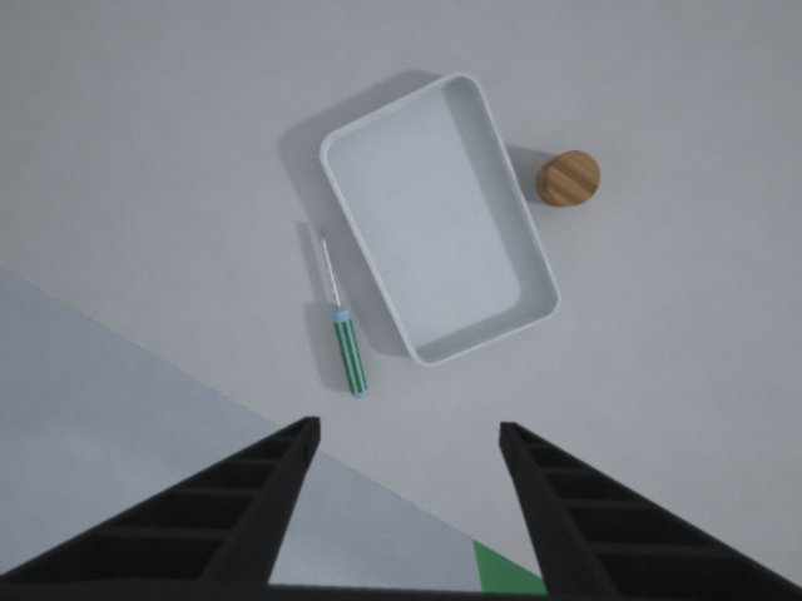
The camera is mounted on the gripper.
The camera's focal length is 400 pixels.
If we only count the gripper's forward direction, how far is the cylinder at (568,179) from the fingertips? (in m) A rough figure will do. 0.14 m
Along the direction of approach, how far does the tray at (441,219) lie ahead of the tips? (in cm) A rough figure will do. 16 cm
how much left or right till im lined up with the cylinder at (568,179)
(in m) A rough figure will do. 0.09 m to the right
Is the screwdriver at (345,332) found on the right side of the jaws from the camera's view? nope
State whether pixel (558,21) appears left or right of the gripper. right
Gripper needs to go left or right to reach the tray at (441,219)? right
